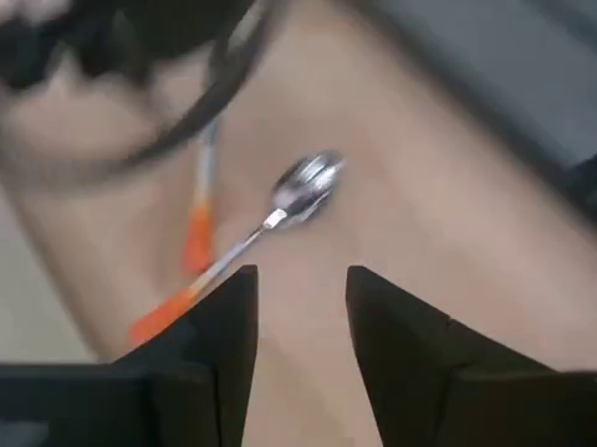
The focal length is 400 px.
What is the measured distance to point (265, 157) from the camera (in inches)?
13.25

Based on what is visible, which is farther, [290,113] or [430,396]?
[290,113]

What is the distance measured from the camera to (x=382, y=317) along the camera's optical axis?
0.087 m

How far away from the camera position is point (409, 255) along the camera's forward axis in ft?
1.043

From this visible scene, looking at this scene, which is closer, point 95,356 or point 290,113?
point 95,356

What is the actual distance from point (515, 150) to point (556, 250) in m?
0.086

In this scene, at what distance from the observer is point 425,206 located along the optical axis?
0.331 metres

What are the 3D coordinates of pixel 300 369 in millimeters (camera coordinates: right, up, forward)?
(1, -103, 286)

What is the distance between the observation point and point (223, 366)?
0.209 ft

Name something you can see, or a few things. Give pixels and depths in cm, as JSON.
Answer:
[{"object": "spoon", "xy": [305, 186], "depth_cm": 31.0}]

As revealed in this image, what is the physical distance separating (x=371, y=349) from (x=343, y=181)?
248 mm

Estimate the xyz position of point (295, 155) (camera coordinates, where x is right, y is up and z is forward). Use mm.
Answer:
(-3, 57, 339)

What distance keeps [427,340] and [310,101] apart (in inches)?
12.35

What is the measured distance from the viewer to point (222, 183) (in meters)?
0.327

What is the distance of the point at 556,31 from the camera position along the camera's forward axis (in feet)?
1.286

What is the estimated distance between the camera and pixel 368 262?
314 mm

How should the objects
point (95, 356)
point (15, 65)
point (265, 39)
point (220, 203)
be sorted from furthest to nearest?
1. point (265, 39)
2. point (220, 203)
3. point (95, 356)
4. point (15, 65)

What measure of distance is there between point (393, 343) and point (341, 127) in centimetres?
28.9
